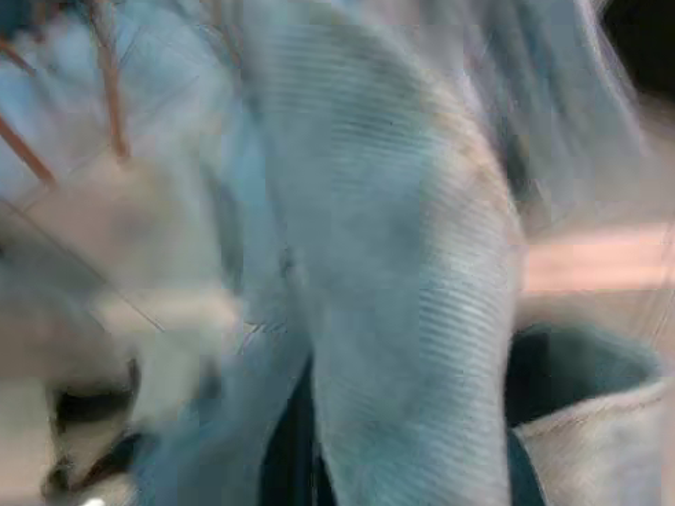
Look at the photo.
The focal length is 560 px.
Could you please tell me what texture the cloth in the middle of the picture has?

It has a texture of fine, closely spaced ridges.

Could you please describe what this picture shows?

A blurry close-up shows light blue-grey ribbed fabric bunched up in the middle, with more cloth around it, a pale tiled-looking surface behind and some thin brown rods at the upper left.

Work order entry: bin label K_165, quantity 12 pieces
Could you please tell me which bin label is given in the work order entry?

The bin label is K_165.

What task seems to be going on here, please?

Handling clothes or fabric

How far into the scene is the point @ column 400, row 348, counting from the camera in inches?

The depth is 2.5 inches.

